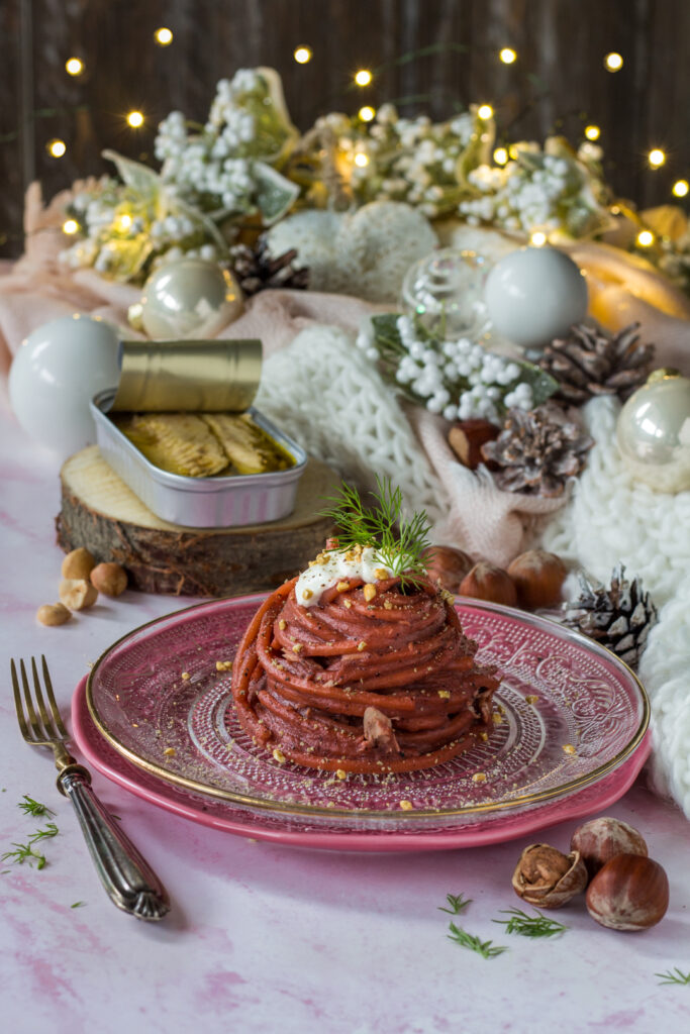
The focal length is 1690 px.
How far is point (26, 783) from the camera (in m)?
0.634
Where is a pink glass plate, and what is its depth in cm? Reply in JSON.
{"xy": [340, 835], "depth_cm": 57.0}
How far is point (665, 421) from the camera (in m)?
0.773
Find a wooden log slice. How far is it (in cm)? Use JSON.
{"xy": [187, 547], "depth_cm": 78.0}
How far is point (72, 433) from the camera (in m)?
0.925
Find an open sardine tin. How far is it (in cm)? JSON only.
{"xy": [195, 394], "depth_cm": 84.5}
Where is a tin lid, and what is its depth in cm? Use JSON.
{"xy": [188, 376], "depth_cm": 83.8}
